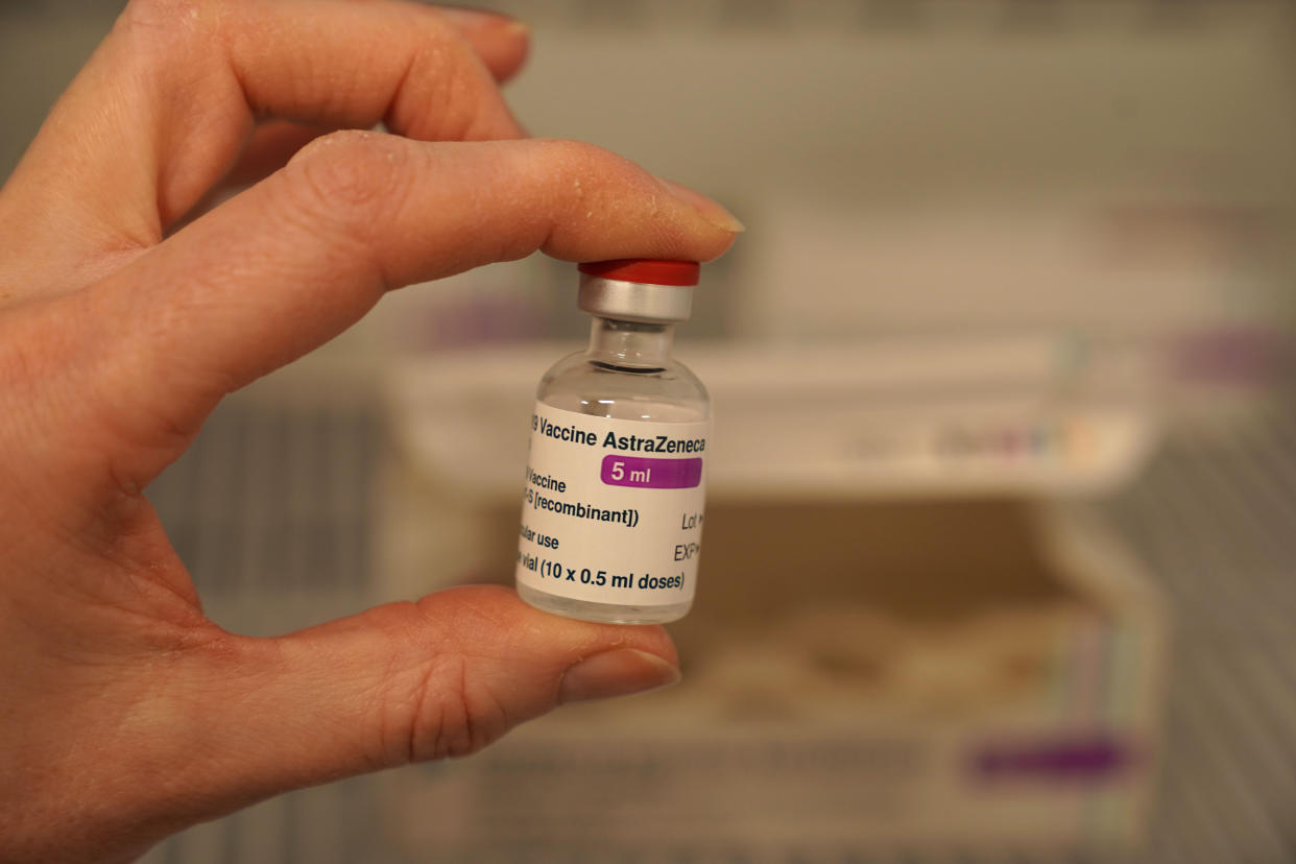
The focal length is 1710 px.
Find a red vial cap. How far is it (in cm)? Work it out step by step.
Pixel: (644, 271)
Opposite edges: (579, 267), (700, 271)
Span in the image = sqrt((700 - 579)^2 + (271 - 267)^2) = 121 px
Real span ≈ 1.4 cm
Depth = focal length * real span / span in the image = 1710 * 1.4 / 121 = 19.8 cm
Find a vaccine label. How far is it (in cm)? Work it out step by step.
Pixel: (614, 509)
Opposite edges: (600, 418), (626, 605)
Span in the image = sqrt((626 - 600)^2 + (605 - 418)^2) = 189 px
Real span ≈ 2.2 cm
Depth = focal length * real span / span in the image = 1710 * 2.2 / 189 = 19.9 cm
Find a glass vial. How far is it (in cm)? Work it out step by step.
Pixel: (619, 456)
Opposite edges: (600, 620), (642, 259)
Span in the image = sqrt((642 - 600)^2 + (620 - 259)^2) = 363 px
Real span ≈ 4.3 cm
Depth = focal length * real span / span in the image = 1710 * 4.3 / 363 = 20.3 cm
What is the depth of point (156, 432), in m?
0.181
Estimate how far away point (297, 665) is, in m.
0.196
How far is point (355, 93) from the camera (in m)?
0.232
